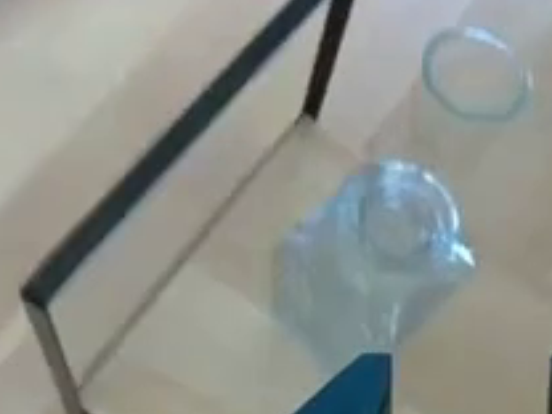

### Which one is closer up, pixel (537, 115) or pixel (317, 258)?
pixel (317, 258)

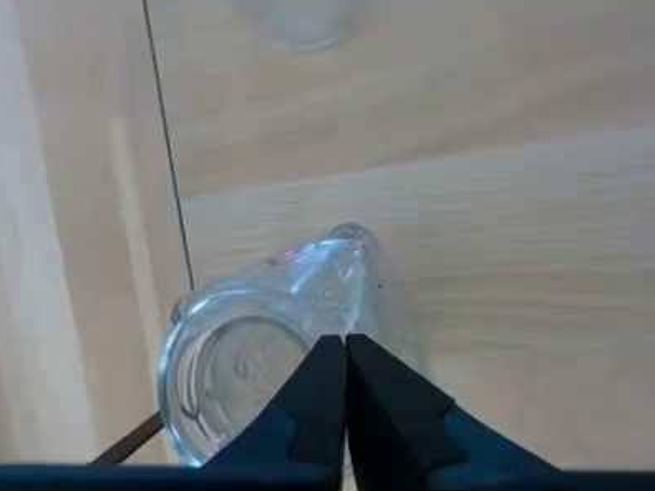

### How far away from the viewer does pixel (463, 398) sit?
277 millimeters

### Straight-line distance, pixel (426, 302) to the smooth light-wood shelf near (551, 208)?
62 millimeters

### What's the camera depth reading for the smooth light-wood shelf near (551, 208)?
218 millimeters

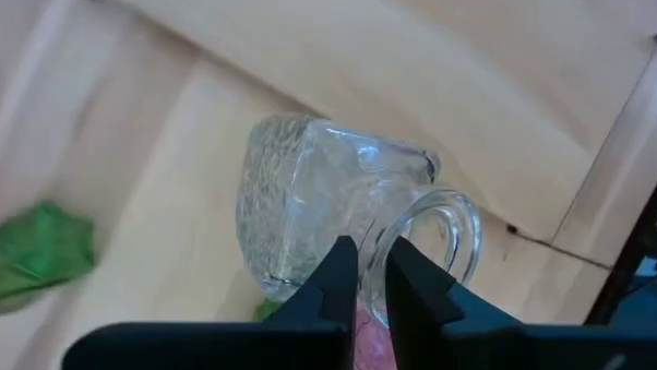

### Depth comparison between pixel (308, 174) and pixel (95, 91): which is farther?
pixel (95, 91)

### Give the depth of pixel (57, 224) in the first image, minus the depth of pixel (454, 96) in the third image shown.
227 millimeters

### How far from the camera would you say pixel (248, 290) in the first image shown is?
438 millimeters

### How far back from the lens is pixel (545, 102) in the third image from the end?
570 millimeters

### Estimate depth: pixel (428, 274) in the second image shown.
231 millimeters

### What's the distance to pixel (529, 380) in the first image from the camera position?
433 millimeters

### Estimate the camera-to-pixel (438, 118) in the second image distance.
222 millimeters

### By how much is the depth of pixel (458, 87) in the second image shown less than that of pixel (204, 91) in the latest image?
41 millimeters

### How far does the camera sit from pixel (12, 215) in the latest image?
244 millimeters

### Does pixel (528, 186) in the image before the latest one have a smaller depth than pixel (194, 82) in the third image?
yes

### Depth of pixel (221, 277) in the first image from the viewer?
439 millimeters

